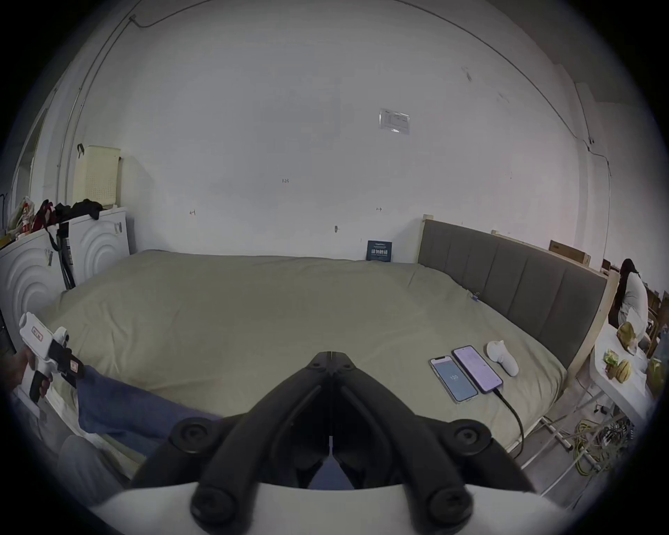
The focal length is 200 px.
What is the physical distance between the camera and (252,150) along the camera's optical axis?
1015mm

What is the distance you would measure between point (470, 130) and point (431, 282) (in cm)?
139.0

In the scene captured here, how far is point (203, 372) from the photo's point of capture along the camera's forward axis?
12.37 inches

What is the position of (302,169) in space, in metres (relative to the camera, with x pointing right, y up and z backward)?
(-0.196, 0.599, -1.099)

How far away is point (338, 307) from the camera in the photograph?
0.647 m

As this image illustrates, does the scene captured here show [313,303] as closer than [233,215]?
Yes

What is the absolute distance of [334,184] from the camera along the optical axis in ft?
3.780

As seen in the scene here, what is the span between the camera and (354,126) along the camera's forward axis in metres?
1.046

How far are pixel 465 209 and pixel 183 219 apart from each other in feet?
6.860

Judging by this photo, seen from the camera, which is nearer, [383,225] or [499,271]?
[499,271]

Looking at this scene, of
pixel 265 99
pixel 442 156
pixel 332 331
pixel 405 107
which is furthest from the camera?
pixel 442 156

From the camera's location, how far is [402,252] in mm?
1352

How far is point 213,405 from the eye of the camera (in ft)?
0.826

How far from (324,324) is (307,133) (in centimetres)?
110.8

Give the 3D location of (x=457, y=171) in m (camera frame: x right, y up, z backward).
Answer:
(0.938, 0.737, -1.209)

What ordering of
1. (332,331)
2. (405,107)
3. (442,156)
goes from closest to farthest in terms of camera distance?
(332,331) → (405,107) → (442,156)

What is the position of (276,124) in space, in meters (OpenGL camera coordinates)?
(-0.356, 0.884, -0.983)

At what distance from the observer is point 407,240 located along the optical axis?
1329 millimetres

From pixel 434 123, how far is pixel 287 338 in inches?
63.83

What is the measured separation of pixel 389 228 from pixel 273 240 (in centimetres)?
76.4

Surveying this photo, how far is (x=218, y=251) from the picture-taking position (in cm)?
117.2

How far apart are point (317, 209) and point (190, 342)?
39.65 inches

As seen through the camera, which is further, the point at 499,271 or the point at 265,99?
the point at 265,99
